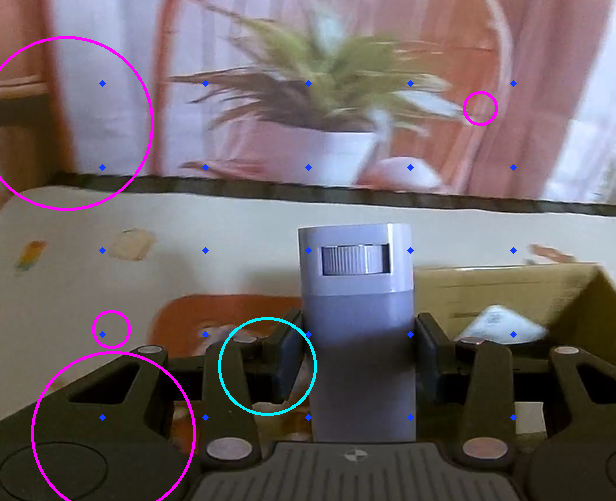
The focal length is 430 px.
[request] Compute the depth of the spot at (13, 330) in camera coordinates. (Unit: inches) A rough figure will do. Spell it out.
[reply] Thirteen inches
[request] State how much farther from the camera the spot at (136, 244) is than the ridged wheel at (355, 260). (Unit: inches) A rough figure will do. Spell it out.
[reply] Twelve inches
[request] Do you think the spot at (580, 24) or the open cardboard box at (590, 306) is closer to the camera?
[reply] The open cardboard box at (590, 306)
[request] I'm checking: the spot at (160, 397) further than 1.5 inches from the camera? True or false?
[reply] True
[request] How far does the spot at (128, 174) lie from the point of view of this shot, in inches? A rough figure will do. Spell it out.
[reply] Twenty-two inches
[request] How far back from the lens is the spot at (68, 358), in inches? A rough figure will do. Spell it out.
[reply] Twelve inches
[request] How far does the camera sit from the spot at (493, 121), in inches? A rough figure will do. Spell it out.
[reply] Twenty inches
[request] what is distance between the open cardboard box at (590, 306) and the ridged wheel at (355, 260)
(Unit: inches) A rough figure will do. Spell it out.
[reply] Ten inches
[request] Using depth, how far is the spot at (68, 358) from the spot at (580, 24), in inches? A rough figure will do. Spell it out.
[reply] Twenty-five inches
